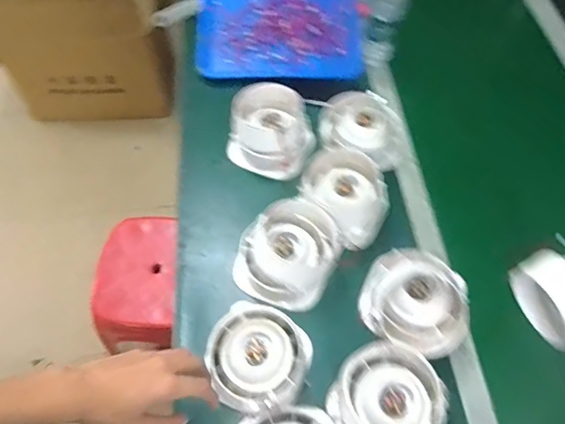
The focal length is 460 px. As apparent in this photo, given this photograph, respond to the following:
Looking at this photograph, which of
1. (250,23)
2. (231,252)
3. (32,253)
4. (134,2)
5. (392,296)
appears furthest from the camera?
(32,253)

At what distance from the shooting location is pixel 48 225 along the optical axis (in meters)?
1.69

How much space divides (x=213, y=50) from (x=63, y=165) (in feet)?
3.56

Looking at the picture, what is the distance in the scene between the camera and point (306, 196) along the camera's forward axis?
744mm

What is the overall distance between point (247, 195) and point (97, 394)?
17.81 inches

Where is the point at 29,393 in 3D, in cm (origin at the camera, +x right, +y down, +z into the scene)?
(-21.4, 15.3, 39.7)

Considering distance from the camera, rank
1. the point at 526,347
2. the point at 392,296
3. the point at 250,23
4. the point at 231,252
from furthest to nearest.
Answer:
the point at 526,347
the point at 250,23
the point at 231,252
the point at 392,296

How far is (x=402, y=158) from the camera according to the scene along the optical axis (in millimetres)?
843

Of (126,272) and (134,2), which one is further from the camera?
(134,2)

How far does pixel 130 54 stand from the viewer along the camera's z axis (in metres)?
1.61

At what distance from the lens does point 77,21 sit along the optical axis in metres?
1.49

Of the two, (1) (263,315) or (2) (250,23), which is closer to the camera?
(1) (263,315)

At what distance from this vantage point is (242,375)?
0.61 meters

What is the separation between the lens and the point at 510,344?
114.2 centimetres

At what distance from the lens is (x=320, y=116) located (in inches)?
32.95

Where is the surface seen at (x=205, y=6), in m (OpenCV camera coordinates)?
(-0.169, -0.449, 1.004)

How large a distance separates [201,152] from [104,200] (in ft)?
3.44

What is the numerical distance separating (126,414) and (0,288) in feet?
4.70

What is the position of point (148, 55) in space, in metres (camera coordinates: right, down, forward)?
(-0.472, -0.551, 1.623)

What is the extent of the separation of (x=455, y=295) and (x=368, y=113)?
1.107ft

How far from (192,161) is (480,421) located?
62.3 centimetres

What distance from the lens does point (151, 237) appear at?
3.606 feet
